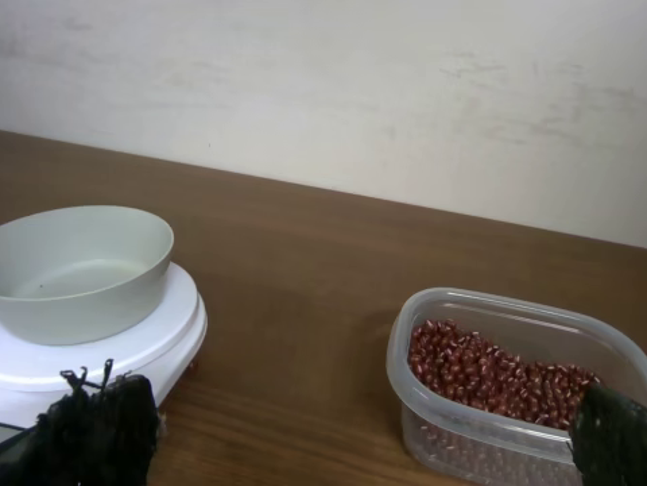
Please report the left/right offset of the bowl at [65, 269] from the gripper. (Unit: m) A rough figure will do.
left by 0.23

Left or right of the claw is the scale at [4, 384]?
left

